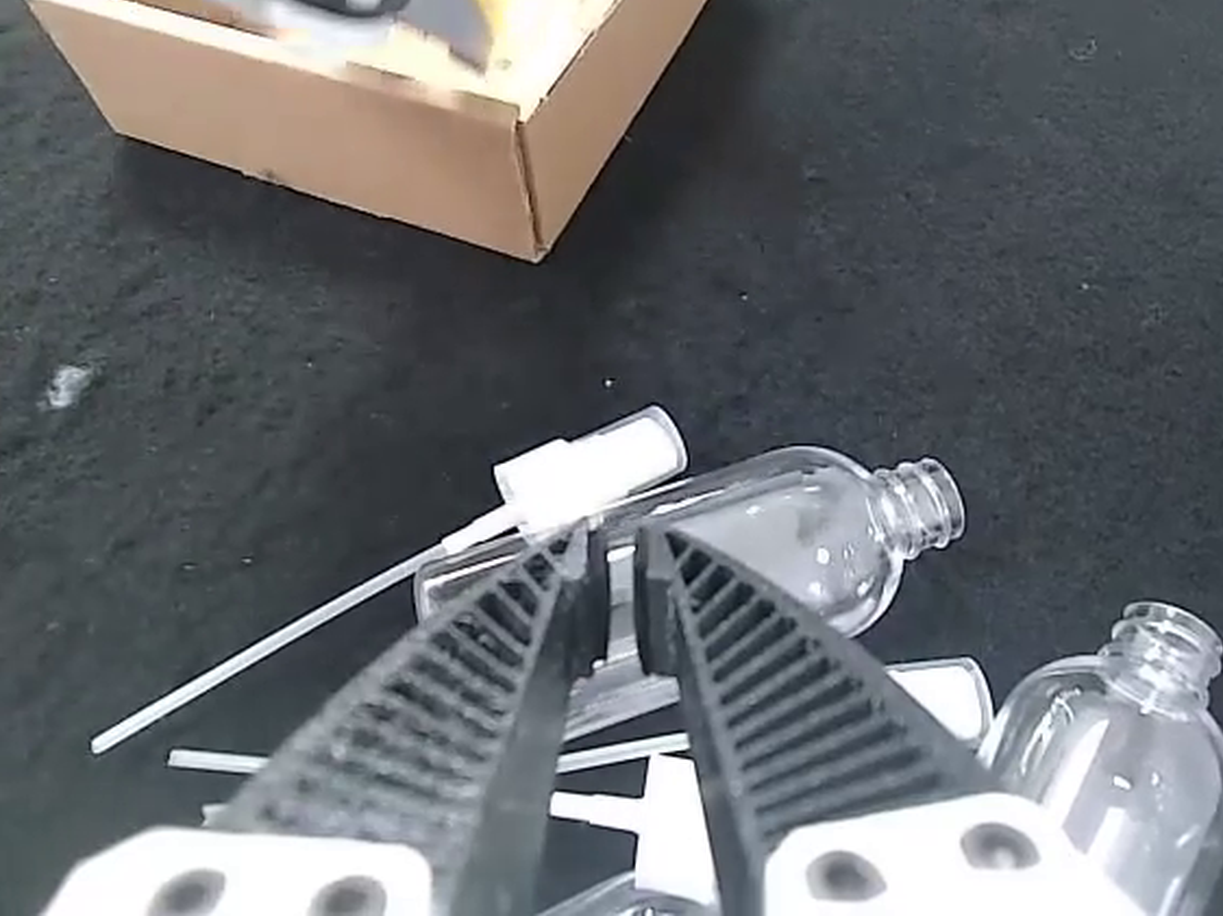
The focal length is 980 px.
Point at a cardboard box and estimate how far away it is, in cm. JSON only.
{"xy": [401, 133], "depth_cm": 25.6}
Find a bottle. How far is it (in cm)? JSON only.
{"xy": [1108, 736], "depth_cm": 17.3}
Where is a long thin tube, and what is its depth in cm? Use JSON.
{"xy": [377, 584], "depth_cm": 22.3}
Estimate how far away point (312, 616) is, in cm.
22.0
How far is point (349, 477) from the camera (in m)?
0.24
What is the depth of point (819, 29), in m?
0.32
